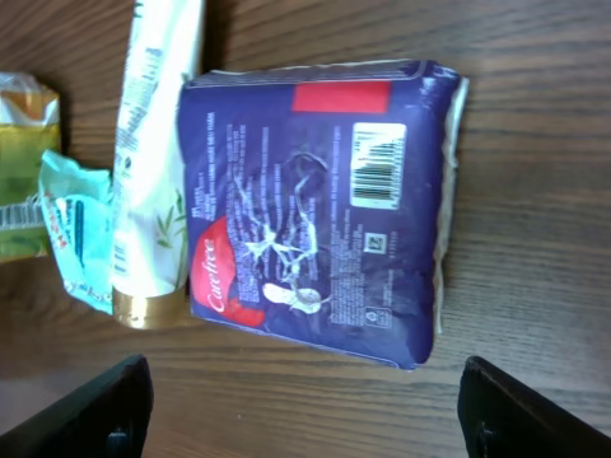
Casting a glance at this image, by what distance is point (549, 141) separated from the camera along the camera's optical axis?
0.180 metres

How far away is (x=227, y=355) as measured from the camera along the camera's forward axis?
0.308 m

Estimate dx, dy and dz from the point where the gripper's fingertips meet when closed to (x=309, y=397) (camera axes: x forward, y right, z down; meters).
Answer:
(0.190, 0.004, 0.082)

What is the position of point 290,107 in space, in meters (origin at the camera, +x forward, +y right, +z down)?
(0.165, -0.006, -0.049)

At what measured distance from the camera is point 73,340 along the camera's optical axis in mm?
396

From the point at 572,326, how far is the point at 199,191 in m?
0.190

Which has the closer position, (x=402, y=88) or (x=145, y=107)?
(x=402, y=88)

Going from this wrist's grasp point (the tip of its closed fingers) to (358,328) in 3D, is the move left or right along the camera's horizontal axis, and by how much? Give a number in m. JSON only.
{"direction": "right", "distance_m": 0.024}

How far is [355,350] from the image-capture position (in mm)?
188

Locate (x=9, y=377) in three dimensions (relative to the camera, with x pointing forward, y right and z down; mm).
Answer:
(481, -349, 175)

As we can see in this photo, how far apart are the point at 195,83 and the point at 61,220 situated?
0.163 m

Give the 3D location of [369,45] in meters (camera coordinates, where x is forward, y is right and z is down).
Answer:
(0.200, 0.031, -0.089)

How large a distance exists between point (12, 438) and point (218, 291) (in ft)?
0.488

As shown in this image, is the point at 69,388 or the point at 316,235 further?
the point at 69,388

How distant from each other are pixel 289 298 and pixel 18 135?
226 mm

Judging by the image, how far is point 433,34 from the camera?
0.187 metres

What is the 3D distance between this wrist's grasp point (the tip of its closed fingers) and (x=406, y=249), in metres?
0.084

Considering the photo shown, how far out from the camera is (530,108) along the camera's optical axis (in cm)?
18.0

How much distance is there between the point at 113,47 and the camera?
0.267m

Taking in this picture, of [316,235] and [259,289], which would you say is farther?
[259,289]

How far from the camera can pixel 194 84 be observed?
0.190 metres

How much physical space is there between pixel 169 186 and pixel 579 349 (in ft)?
0.764

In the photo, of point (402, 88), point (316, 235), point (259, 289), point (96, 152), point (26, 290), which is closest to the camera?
point (402, 88)

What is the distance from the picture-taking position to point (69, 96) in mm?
298

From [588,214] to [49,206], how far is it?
324mm

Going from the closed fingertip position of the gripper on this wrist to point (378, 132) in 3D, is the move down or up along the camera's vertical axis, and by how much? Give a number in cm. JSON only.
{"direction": "up", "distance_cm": 7.0}

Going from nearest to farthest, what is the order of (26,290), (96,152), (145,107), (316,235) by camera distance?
(316,235) → (145,107) → (96,152) → (26,290)
